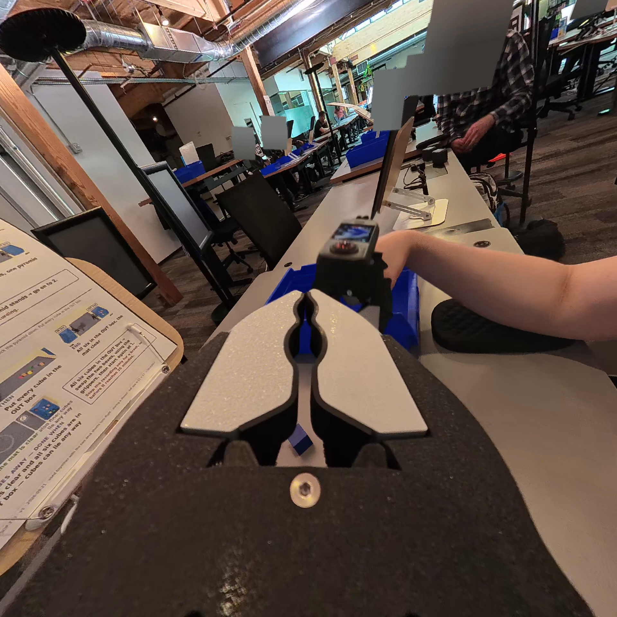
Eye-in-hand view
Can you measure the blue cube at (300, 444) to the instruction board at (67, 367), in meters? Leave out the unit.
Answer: 0.33
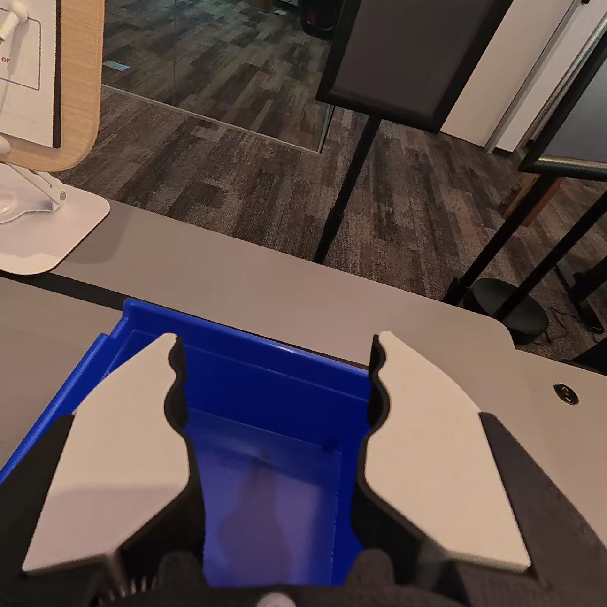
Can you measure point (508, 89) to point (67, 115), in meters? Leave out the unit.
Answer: 4.06
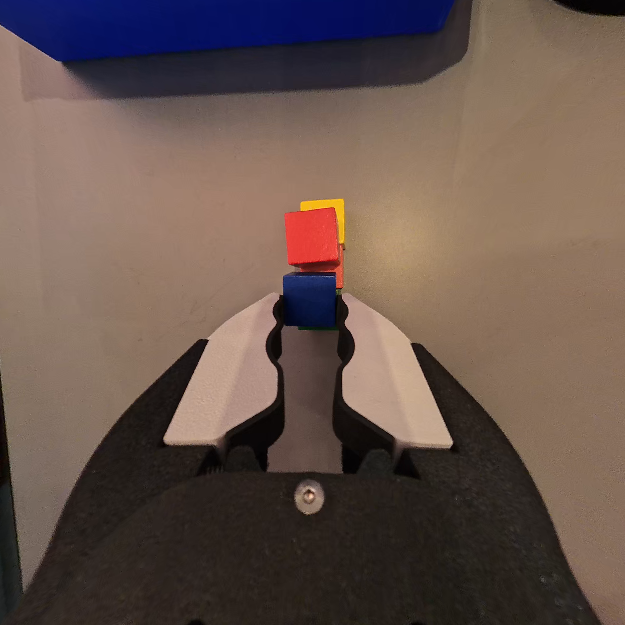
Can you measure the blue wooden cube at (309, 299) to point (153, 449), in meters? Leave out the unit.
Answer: 0.08
